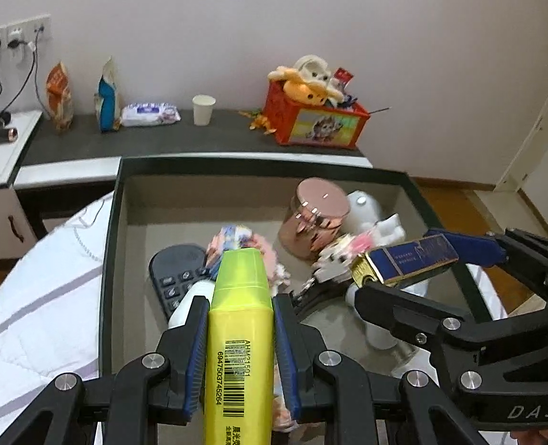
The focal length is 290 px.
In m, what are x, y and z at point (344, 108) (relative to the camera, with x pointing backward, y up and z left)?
(-0.996, 0.413, -0.264)

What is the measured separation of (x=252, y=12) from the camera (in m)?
0.80

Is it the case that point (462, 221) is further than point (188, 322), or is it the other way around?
point (462, 221)

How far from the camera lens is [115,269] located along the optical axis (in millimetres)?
161

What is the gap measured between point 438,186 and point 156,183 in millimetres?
2258

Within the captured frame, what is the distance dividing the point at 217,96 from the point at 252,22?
12.26 inches

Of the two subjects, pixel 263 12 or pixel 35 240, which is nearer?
pixel 35 240

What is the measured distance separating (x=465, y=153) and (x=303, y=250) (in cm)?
217.9

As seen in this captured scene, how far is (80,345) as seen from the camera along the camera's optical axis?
0.493ft

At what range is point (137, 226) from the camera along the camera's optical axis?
22.2cm

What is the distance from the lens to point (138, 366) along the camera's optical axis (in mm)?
68

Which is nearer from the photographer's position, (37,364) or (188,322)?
(188,322)

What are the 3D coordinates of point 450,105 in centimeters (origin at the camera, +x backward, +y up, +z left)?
(-138.9, 67.4, -104.5)

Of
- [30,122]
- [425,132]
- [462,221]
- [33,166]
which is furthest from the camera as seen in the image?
[462,221]

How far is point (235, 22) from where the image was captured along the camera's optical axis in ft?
2.66

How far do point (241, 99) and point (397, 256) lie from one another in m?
1.05

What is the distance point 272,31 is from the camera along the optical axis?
2.867ft

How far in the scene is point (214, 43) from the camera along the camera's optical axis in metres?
0.84

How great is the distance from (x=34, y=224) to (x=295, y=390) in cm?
96.5

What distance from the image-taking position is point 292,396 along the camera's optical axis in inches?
2.68

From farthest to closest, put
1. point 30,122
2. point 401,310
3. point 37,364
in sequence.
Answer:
point 30,122 → point 37,364 → point 401,310

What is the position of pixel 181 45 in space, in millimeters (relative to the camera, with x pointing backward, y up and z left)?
(-811, 589, 286)

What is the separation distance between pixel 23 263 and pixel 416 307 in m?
0.27
